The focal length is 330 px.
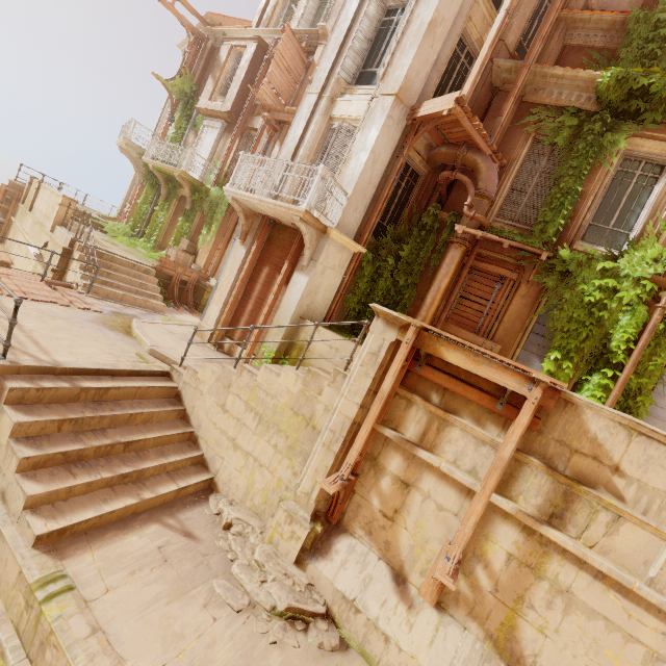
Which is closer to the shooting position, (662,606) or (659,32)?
(662,606)

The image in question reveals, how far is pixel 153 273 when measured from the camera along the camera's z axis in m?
13.6

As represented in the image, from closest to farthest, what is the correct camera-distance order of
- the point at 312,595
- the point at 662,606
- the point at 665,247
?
the point at 662,606, the point at 312,595, the point at 665,247

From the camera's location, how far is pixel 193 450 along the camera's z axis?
677 cm

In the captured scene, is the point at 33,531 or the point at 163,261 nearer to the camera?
the point at 33,531

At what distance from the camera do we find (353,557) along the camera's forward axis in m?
5.20

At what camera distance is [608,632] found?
392cm

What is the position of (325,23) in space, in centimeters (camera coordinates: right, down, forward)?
(-35, -1376, 1480)

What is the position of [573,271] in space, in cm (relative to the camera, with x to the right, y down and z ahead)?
(619, -159, 856)

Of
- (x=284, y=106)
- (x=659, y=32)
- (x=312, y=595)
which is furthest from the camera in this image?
(x=284, y=106)

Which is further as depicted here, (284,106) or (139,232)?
(139,232)

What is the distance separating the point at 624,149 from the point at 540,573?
10.6 m

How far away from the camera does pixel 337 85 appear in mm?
10078

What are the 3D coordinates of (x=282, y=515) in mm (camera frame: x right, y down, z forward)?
(-823, 2978, 5430)

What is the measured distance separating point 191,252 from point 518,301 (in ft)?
50.4

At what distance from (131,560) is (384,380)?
4.27 metres

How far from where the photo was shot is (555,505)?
4301 mm

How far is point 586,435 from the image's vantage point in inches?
169

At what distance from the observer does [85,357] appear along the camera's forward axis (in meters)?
6.41

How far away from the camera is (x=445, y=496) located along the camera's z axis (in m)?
4.87

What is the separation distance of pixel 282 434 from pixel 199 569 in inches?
89.0

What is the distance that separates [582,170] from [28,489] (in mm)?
13227

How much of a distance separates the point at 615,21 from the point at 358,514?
16.6m
